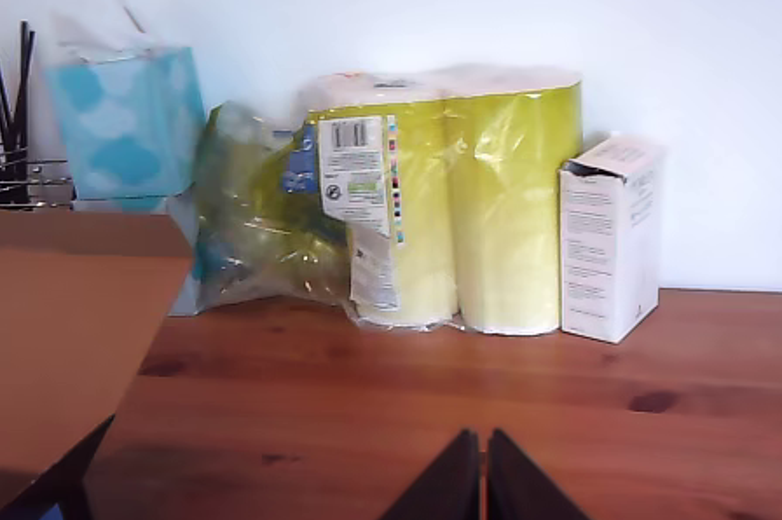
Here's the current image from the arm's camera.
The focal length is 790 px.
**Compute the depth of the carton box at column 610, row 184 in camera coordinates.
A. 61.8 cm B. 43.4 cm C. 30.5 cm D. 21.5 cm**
A.

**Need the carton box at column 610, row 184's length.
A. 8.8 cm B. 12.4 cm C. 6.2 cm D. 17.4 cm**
D.

